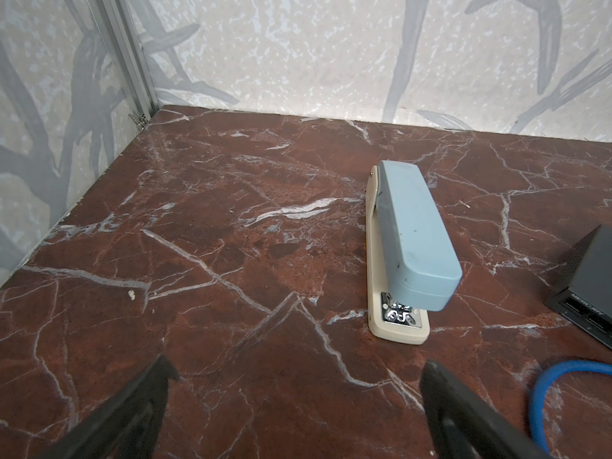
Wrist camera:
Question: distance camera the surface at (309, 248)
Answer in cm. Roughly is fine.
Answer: 23 centimetres

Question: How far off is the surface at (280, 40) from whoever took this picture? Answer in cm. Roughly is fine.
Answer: 36 centimetres

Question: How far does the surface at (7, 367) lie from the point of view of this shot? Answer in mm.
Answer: 152 millimetres

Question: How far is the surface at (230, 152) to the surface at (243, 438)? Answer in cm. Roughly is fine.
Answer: 27 centimetres

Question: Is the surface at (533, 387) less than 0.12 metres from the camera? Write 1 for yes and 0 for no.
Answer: 0

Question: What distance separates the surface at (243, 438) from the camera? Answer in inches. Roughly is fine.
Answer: 6 inches

